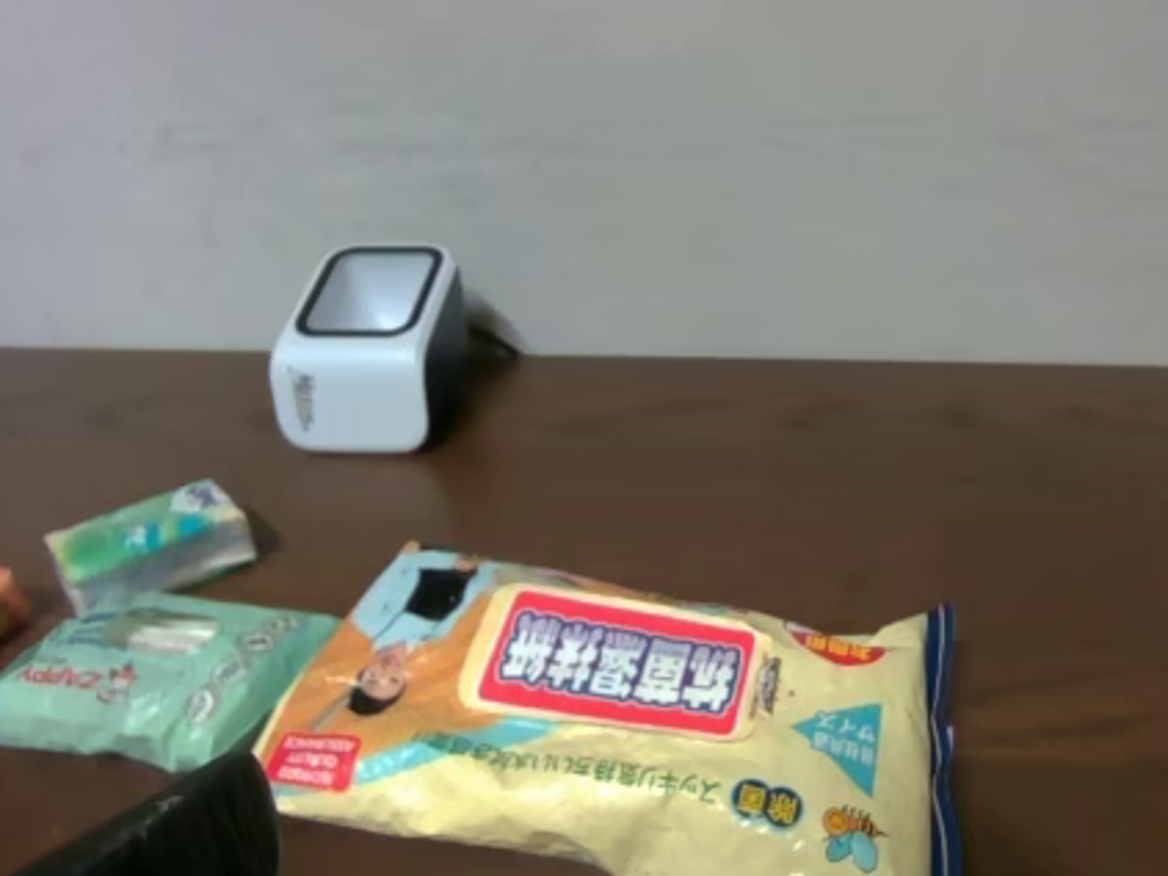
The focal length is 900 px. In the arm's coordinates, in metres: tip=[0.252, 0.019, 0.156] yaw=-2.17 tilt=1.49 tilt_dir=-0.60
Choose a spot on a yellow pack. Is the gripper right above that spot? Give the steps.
Yellow pack: pixel (534, 708)
Where the gripper would land: below the picture
Offset right in the picture ≈ -0.056 m
Offset up in the picture ≈ 0.139 m
Picture right, in the arm's axes = (cos(yaw), sin(yaw)) = (cos(-2.17), sin(-2.17)) = (-0.564, -0.826)
Picture up, in the arm's axes = (-sin(yaw), cos(yaw)) = (0.826, -0.564)
Move = offset right · picture right + offset up · picture up = -0.056 · (-0.564, -0.826) + 0.139 · (0.826, -0.564) = (0.146, -0.032) m
Target = tip + move = (0.252, 0.019) + (0.146, -0.032) = (0.398, -0.013) m
Distance to move = √(0.146² + (-0.032)²) = 0.149 m
Lined up (within 0.02 m)? 0.149 ≥ 0.02, so no
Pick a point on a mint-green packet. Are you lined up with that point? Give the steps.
Mint-green packet: pixel (158, 675)
Where the gripper would land: below the picture
Offset right in the picture ≈ -0.192 m
Offset up in the picture ≈ 0.168 m
Picture right, in the arm's axes = (cos(yaw), sin(yaw)) = (cos(-2.17), sin(-2.17)) = (-0.564, -0.826)
Picture up, in the arm's axes = (-sin(yaw), cos(yaw)) = (0.826, -0.564)
Move = offset right · picture right + offset up · picture up = -0.192 · (-0.564, -0.826) + 0.168 · (0.826, -0.564) = (0.247, 0.064) m
Target = tip + move = (0.252, 0.019) + (0.247, 0.064) = (0.499, 0.083) m
Distance to move = √(0.247² + 0.064²) = 0.255 m
Lined up (within 0.02 m)? 0.255 ≥ 0.02, so no
